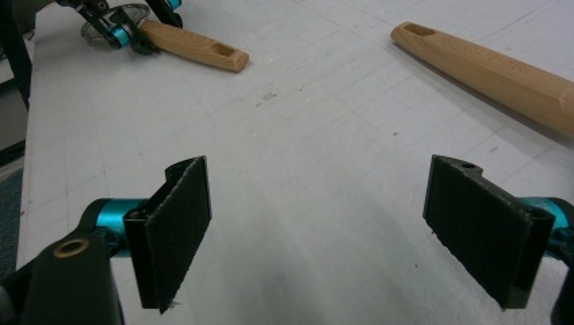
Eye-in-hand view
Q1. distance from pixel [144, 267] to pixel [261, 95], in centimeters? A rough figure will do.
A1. 15 cm.

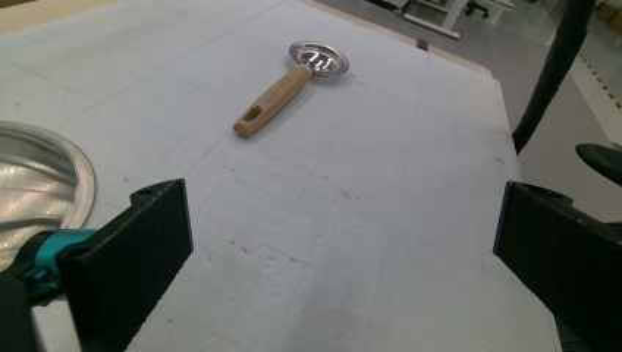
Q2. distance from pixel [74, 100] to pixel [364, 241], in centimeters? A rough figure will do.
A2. 25 cm.

